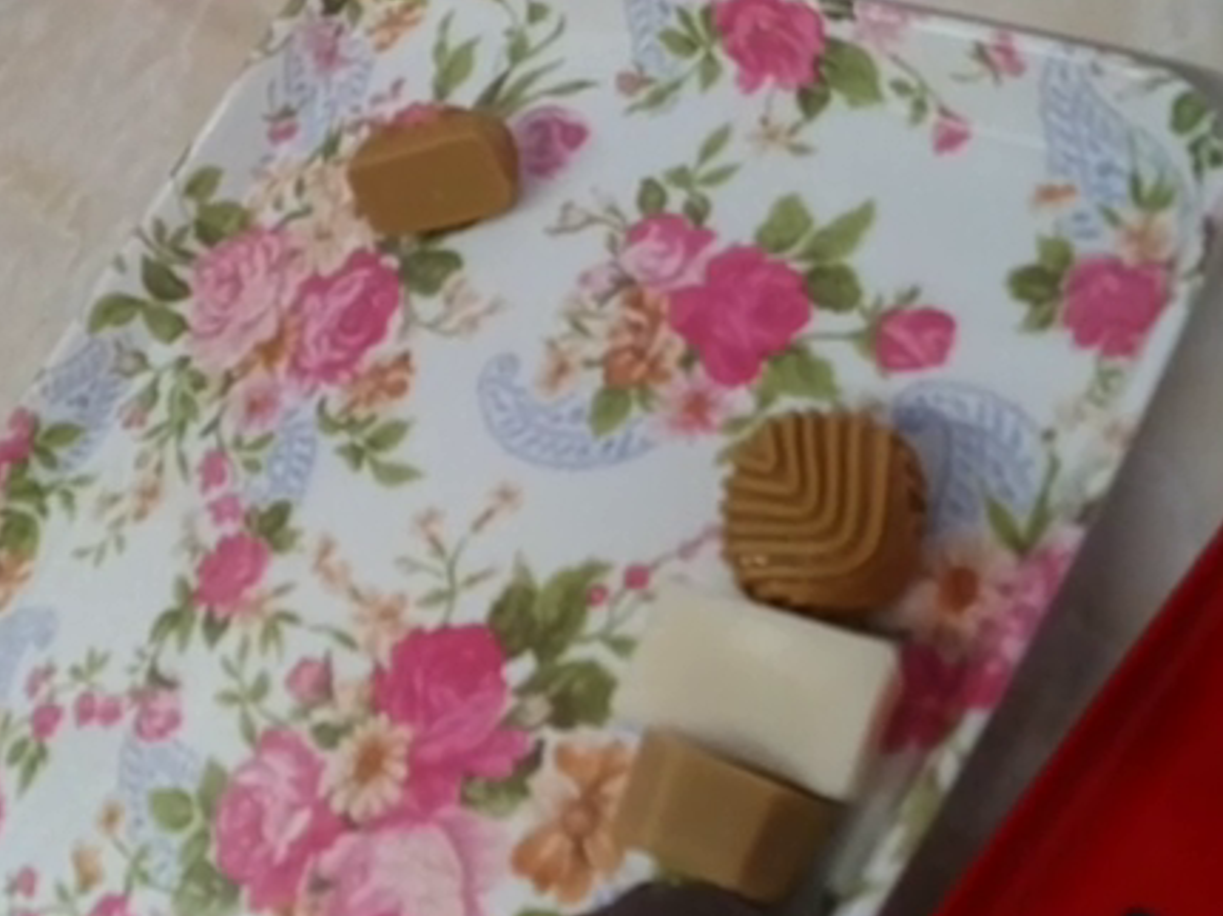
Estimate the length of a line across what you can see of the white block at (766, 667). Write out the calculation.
True span: about 2.1 cm
Edge pixels: (733, 759), (787, 612)
Span in pixels = sqrt((787 - 733)^2 + (759 - 612)^2) = 157 px
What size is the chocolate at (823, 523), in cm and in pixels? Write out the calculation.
True span: about 2.8 cm
Edge pixels: (823, 413), (823, 613)
Span in pixels = 613 - 413 = 200 px
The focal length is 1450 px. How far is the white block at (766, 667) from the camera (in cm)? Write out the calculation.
Depth = focal length * true span / span in pixels = 1450 * 2.1 / 157 = 19.4 cm
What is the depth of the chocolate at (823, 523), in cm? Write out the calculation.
Depth = focal length * true span / span in pixels = 1450 * 2.8 / 200 = 20.3 cm
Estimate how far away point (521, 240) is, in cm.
27.2
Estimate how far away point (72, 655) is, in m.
0.283
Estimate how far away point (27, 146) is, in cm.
40.2
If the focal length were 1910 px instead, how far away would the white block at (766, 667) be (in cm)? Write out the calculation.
Depth = focal length * true span / span in pixels = 1910 * 2.1 / 157 = 25.5 cm
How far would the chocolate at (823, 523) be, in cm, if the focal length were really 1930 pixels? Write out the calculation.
Depth = focal length * true span / span in pixels = 1930 * 2.8 / 200 = 27.0 cm
